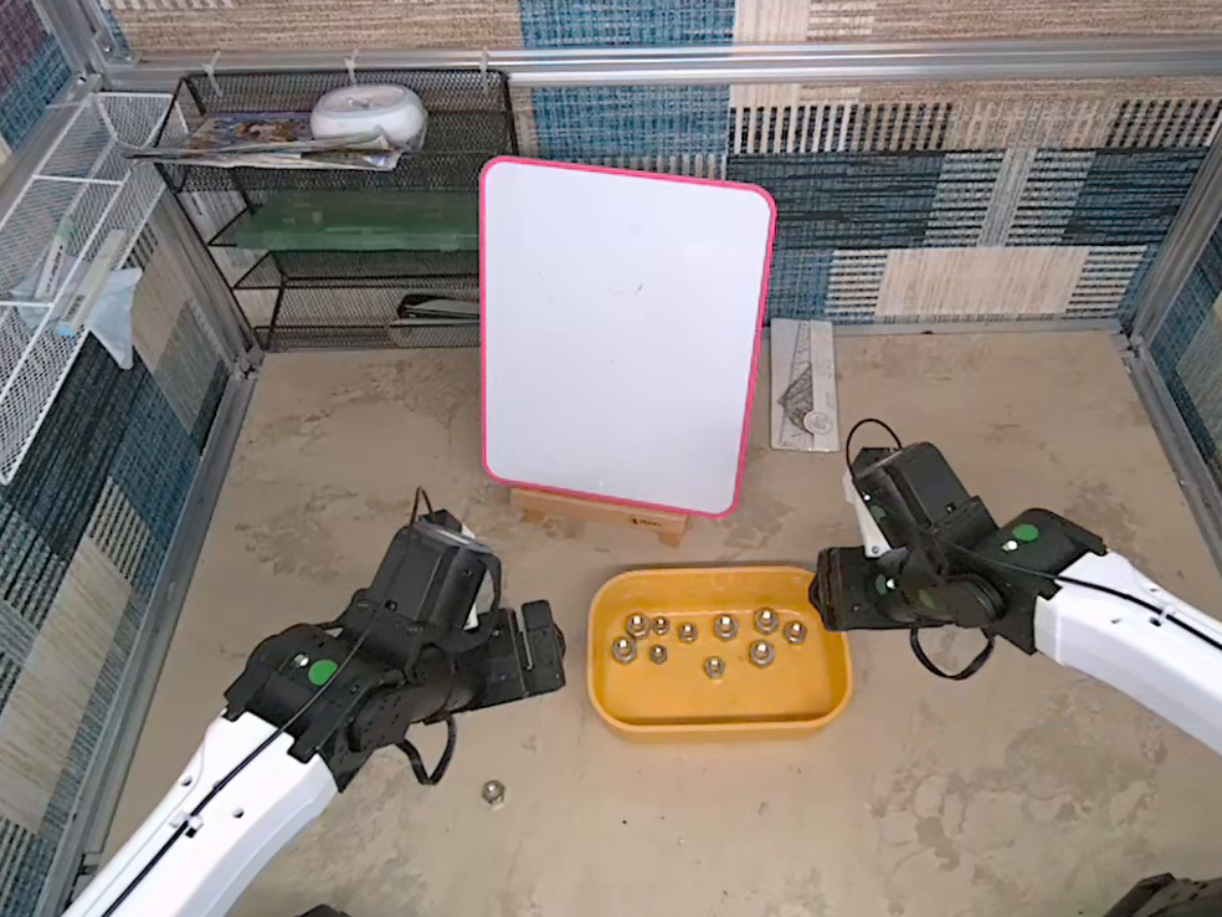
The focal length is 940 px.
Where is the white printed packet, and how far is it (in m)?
(804, 347), 1.204 m
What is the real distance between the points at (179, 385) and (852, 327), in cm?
84.9
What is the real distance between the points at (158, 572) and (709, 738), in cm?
65.4
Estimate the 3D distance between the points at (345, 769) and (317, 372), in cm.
77.4
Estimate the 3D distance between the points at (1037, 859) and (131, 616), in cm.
93.4
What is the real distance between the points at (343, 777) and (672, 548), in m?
0.550
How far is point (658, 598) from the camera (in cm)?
95.7
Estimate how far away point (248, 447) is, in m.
1.127
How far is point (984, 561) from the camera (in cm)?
59.1
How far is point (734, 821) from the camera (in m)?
0.853
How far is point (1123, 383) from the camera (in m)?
1.187
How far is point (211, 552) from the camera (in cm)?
103.1
